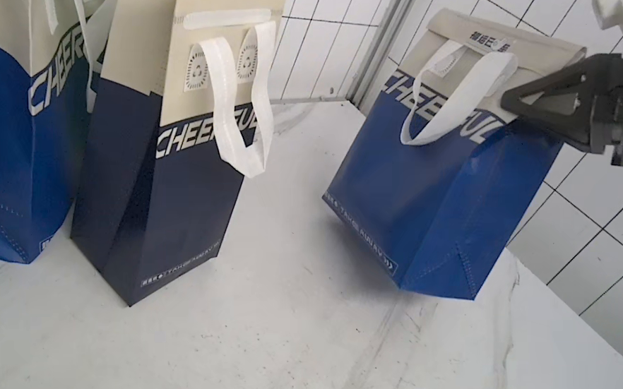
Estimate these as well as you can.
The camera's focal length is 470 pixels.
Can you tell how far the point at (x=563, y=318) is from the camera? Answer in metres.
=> 0.726
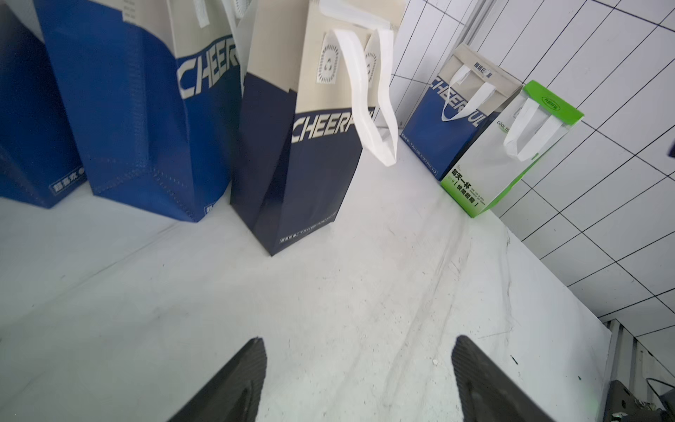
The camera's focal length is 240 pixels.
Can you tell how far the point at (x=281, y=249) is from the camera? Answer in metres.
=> 0.309
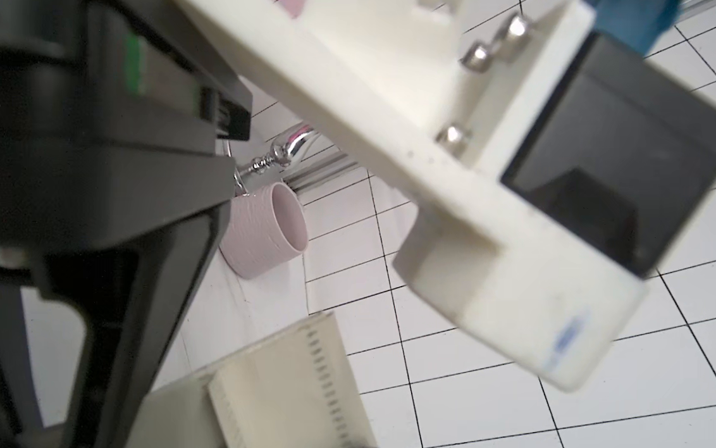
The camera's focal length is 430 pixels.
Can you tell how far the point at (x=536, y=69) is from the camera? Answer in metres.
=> 0.066
